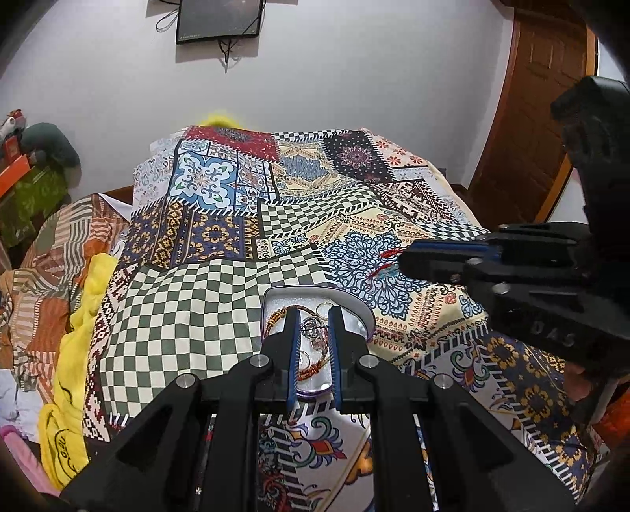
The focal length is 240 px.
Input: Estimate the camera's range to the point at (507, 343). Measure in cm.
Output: Its depth is about 18.3 cm.
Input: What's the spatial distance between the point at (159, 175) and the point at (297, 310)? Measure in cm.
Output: Approximately 42.5 cm.
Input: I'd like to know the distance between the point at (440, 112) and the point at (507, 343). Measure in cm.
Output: About 177.3 cm.
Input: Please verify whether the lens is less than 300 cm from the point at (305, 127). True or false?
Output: True.
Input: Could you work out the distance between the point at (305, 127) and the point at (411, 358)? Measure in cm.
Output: Somewhere around 133.6 cm.
